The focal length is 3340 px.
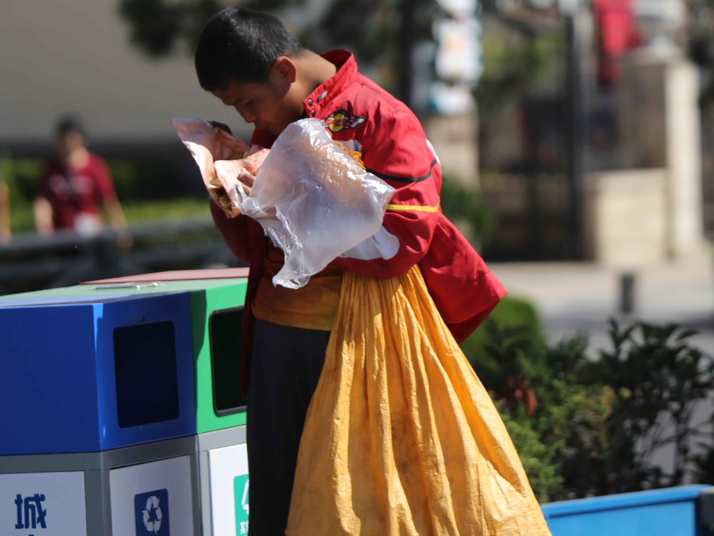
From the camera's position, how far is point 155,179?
40852 millimetres

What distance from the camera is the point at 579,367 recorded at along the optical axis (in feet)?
38.1

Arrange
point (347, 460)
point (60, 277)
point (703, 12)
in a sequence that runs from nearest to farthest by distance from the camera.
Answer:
point (347, 460), point (60, 277), point (703, 12)

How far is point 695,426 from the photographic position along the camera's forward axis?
39.2 feet

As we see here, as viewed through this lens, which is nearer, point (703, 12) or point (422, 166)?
point (422, 166)

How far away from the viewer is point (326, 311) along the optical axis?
7.37 metres

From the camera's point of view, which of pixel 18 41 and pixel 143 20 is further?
pixel 18 41

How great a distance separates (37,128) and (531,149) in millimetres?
6934

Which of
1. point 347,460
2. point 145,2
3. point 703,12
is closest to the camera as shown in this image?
point 347,460

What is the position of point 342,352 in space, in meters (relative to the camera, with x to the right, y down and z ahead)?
(-0.03, 0.18, 7.17)

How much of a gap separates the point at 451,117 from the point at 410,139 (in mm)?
33912

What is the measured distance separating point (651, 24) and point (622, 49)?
125 inches

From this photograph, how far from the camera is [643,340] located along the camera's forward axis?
11873mm

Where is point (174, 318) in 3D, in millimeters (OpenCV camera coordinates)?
(-424, 117, 7768)

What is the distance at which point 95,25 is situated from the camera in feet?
140

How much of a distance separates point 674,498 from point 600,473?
0.80 meters

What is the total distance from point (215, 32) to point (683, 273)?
31294mm

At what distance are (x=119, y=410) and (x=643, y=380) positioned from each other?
14.1 ft

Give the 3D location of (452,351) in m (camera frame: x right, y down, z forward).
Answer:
(0.21, 0.18, 7.31)

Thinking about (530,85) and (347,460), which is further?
(530,85)

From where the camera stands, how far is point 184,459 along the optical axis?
25.6 feet

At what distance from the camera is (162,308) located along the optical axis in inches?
303

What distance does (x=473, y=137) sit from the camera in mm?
41938
